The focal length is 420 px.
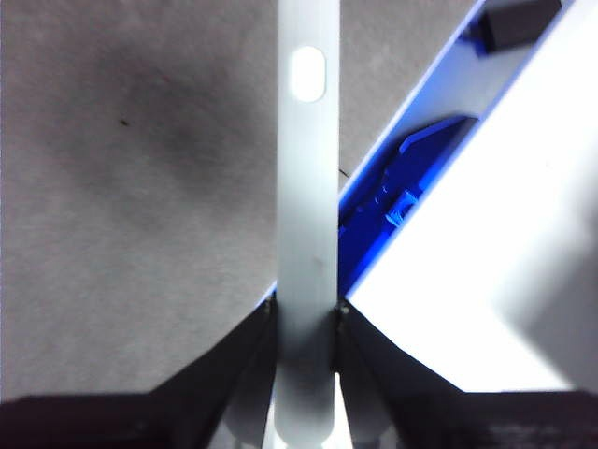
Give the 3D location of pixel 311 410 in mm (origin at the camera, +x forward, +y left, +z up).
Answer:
(117, -2, -51)

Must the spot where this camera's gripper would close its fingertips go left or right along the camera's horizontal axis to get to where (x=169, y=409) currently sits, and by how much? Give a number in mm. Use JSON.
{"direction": "left", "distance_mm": 17}

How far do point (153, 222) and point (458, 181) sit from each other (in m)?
0.214

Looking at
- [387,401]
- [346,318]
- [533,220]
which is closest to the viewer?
[387,401]

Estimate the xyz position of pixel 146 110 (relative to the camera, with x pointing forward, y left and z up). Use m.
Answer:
(0.299, 0.112, 0.080)

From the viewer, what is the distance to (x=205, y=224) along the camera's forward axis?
0.989 ft

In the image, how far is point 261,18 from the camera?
29.6 centimetres

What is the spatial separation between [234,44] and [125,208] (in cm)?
13.8

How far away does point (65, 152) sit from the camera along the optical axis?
30.0cm

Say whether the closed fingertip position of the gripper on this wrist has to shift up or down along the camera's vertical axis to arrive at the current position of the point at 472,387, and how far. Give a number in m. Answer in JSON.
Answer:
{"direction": "down", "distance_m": 0.083}

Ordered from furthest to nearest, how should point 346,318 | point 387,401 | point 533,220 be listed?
point 533,220
point 346,318
point 387,401

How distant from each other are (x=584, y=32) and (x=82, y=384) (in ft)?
1.391

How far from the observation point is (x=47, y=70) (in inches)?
11.75

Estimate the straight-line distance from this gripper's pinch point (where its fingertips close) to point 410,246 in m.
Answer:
0.176

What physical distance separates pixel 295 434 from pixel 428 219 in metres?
0.205

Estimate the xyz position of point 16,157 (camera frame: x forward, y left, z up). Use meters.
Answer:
(0.301, 0.204, 0.048)

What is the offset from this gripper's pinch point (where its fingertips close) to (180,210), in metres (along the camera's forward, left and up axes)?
(0.168, 0.089, 0.037)

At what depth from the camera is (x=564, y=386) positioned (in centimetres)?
28.5

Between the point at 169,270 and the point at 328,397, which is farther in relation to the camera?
the point at 169,270

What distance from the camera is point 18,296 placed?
11.96 inches

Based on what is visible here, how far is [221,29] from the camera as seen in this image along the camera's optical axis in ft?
0.971

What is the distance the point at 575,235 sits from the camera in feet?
0.934

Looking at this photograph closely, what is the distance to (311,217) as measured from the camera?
0.376 feet

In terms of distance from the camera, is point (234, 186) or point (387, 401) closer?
point (387, 401)

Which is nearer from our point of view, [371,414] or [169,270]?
[371,414]

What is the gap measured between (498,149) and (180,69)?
225mm

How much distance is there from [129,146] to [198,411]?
0.272 m
